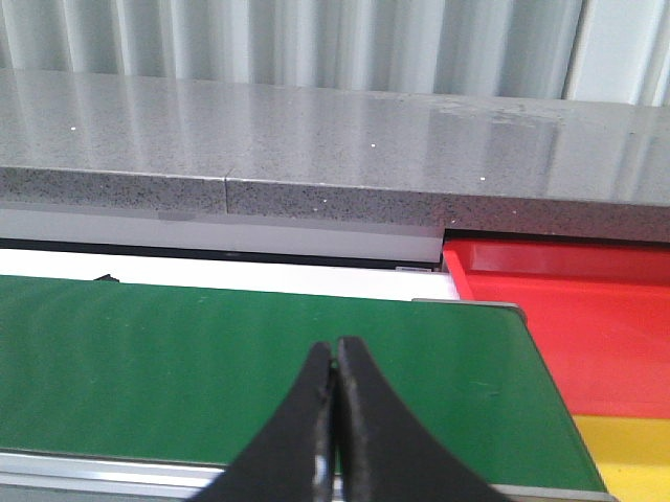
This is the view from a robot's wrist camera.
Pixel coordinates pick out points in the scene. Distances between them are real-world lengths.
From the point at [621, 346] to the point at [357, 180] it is 277 millimeters.
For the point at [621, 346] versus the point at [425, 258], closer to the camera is the point at [621, 346].
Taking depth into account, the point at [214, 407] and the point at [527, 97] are 982 millimeters apart.
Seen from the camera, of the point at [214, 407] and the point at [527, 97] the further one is the point at [527, 97].
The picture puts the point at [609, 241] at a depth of 526 millimeters.
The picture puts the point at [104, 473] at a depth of 235 millimeters.
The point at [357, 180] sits 516 millimeters from the camera.
